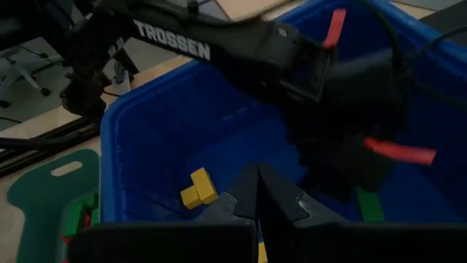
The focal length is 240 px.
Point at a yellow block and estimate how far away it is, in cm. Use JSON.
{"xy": [190, 198], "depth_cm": 43.2}
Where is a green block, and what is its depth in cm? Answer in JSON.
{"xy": [368, 199], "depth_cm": 37.5}
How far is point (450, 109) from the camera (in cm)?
28.3
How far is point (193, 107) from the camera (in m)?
0.415
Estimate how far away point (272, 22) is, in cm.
25.1
